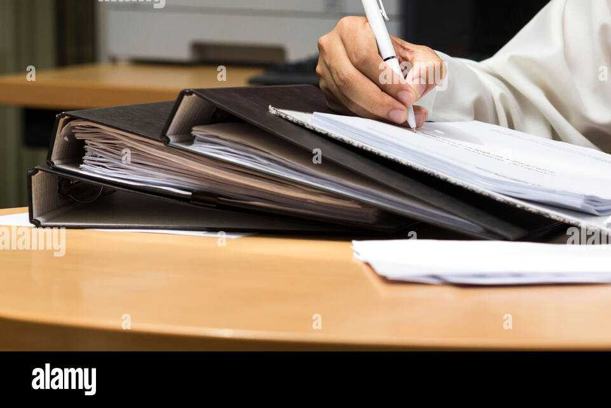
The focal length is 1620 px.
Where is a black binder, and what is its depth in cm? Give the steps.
Location: (257, 114)
Opposite edges: (50, 147), (554, 221)
Span in the image = √((554 − 50)² + (221 − 147)²) = 509 px
Real span ≈ 28.0 cm
Distance = focal length × real span ÷ span in the image = 1620 × 28.0 ÷ 509 = 89.1 cm
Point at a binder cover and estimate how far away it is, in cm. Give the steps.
Location: (351, 158)
Opposite edges: (182, 91), (543, 234)
Span in the image = √((543 − 182)² + (234 − 91)²) = 388 px
Real span ≈ 21.1 cm
Distance = focal length × real span ÷ span in the image = 1620 × 21.1 ÷ 388 = 88.1 cm
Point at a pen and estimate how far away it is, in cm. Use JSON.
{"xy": [377, 23], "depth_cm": 99.6}
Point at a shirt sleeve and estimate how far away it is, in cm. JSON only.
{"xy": [562, 60], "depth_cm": 122.8}
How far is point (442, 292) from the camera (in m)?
0.784
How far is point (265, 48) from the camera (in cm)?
181.7
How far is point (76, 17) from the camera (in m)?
2.007
